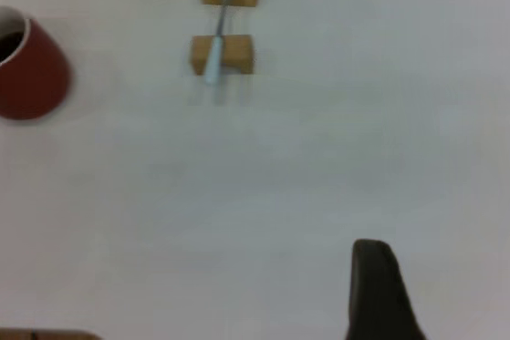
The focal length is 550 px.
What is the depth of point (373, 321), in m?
0.09
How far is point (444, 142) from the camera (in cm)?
53.8
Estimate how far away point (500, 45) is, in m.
0.59
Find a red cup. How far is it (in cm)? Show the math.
Pixel: (20, 66)
Opposite edges: (21, 13), (21, 118)
Size in the image = 118 - 13 = 105 px
Physical size ≈ 10.6 cm
Depth = focal length × physical size / size in the image = 550 × 10.6 / 105 = 55.5 cm
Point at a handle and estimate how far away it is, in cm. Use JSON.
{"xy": [213, 66], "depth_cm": 54.9}
